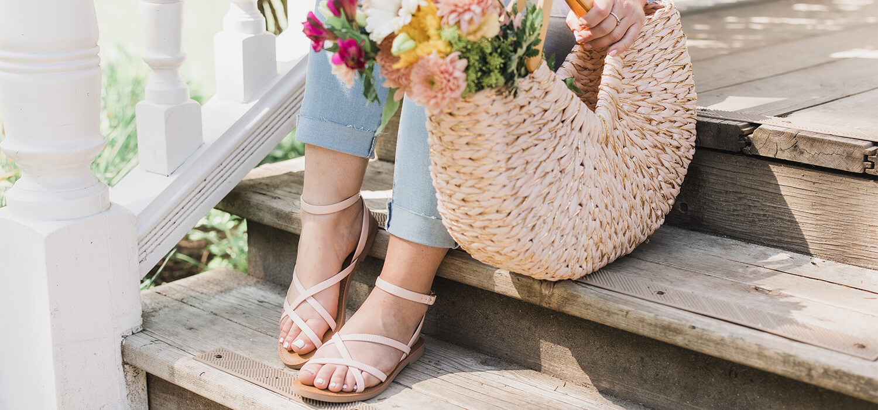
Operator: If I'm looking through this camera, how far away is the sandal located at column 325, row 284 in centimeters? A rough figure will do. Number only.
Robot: 141
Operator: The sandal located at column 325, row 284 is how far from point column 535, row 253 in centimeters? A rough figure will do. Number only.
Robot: 32
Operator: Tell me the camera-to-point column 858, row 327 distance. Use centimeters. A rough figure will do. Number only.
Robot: 119
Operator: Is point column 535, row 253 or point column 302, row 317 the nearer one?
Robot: point column 535, row 253
